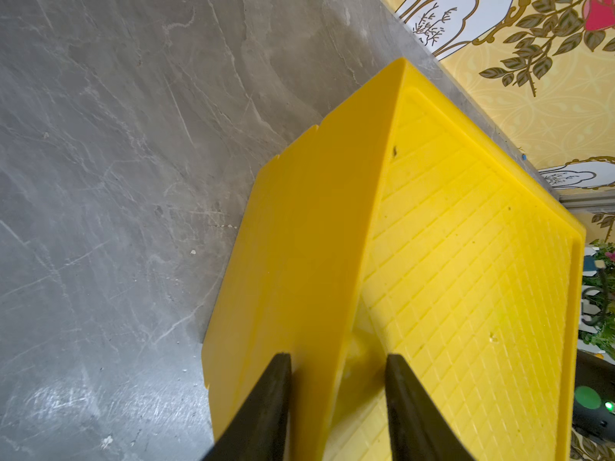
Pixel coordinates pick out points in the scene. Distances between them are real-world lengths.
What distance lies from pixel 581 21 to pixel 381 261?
0.515m

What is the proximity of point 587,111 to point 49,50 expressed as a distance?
0.772 meters

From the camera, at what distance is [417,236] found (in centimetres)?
10.5

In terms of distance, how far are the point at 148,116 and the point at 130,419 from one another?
258mm

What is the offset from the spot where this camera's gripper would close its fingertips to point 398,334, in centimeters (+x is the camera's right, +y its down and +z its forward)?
(2.5, -1.1, 0.1)

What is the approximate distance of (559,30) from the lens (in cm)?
34.0

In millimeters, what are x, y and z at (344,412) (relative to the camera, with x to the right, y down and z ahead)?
(13, 55, 83)

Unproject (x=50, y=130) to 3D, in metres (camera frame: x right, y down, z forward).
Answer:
(-0.204, -0.076, 0.228)

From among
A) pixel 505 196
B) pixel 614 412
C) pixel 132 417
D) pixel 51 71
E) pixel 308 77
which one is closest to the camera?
pixel 505 196

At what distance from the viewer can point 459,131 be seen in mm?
113

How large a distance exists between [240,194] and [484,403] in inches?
10.23

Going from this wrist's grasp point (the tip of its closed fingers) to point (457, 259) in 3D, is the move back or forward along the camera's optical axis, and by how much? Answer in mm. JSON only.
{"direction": "forward", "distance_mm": 19}

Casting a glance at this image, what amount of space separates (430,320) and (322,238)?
5.6 centimetres

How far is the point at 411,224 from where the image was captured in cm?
10.4

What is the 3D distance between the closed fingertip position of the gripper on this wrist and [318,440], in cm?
2.4

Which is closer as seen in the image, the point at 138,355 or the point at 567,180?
the point at 138,355

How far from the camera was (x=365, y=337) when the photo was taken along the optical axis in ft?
0.295

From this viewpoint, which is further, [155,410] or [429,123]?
[155,410]

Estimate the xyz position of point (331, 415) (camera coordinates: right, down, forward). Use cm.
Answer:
(0.8, 5.0, 7.5)

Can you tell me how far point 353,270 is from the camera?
3.31 inches

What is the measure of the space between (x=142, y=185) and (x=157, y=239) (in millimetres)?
49

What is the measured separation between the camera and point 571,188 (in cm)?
64.0

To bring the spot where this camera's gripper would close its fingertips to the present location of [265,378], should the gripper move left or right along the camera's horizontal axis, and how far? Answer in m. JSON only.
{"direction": "left", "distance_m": 0.023}

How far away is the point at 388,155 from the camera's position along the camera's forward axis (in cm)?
9.1

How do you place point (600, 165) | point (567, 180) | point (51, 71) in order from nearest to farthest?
point (51, 71) → point (600, 165) → point (567, 180)

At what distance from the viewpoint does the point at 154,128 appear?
0.257 metres

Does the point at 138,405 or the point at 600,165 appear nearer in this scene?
the point at 138,405
